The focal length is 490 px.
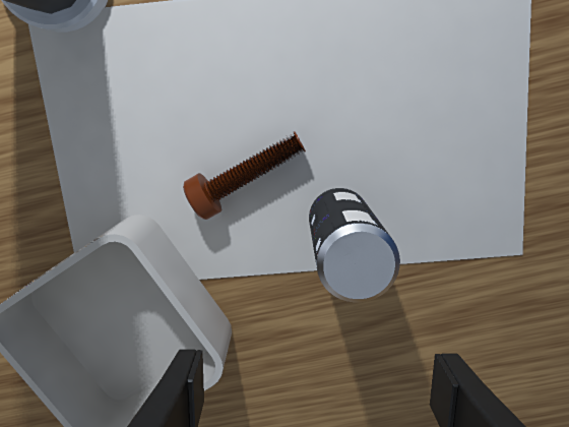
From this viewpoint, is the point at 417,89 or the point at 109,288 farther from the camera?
the point at 109,288

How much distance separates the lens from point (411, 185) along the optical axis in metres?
0.430

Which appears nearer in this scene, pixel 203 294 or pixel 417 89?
pixel 417 89

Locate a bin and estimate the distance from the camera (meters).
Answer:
(109, 328), 0.461 meters

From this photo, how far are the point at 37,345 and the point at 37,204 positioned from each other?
0.416 ft

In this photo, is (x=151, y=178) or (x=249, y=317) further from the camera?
(x=249, y=317)

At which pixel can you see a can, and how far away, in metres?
[352, 247], 0.304 metres

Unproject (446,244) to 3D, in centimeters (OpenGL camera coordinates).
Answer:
(14.6, -2.8, -44.2)

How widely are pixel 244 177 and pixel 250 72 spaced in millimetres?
88

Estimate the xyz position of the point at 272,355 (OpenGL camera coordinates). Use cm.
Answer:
(-1.1, -13.8, -47.1)

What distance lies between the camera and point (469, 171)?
0.427m

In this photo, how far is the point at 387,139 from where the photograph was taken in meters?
0.421

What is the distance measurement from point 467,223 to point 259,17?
252 millimetres

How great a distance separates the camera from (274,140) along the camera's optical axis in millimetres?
422

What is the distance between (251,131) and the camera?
0.421m

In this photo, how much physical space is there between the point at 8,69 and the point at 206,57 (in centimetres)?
17.1

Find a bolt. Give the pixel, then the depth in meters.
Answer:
(237, 177), 0.403 meters

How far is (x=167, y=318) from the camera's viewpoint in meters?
0.458

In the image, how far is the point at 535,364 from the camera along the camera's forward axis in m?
0.470

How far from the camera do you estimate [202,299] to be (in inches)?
17.05
